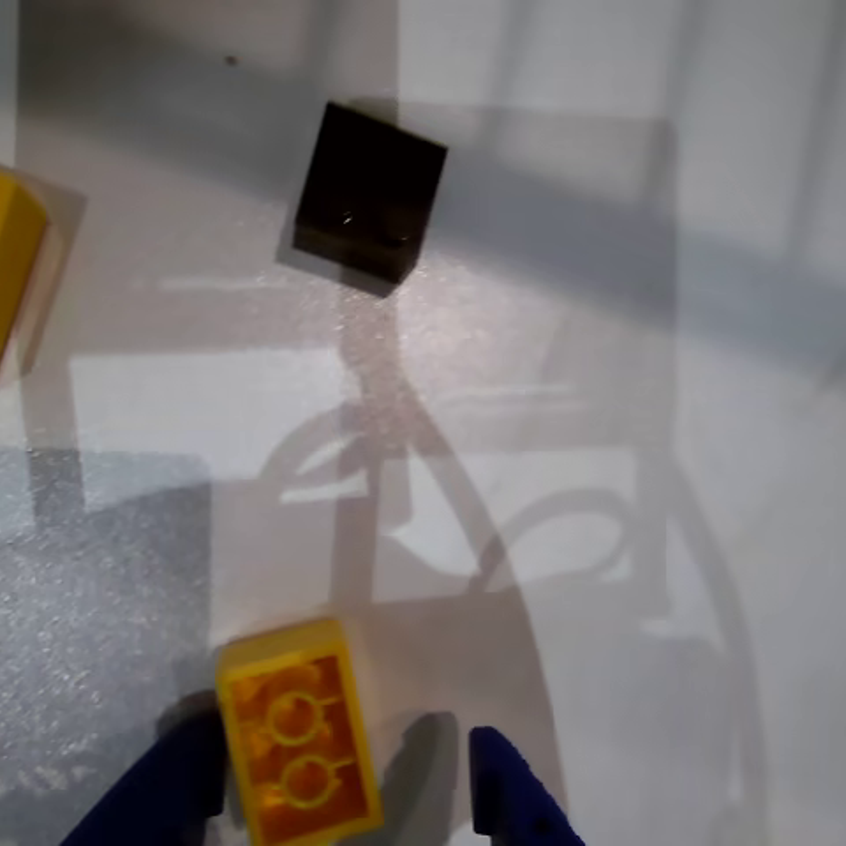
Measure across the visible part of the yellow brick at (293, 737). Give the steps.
Real size ≈ 1.8 cm
Edges: (230, 751), (361, 724)
Size in pixels = √((361 − 230)² + (751 − 724)²) = 134 px
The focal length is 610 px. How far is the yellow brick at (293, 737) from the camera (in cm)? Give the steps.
Distance = focal length × real size / size in pixels = 610 × 1.8 / 134 = 8.2 cm
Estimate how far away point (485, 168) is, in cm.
10.1
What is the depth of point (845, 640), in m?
0.12
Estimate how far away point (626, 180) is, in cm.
10.6
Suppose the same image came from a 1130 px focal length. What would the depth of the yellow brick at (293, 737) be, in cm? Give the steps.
Distance = focal length × real size / size in pixels = 1130 × 1.8 / 134 = 15.2 cm
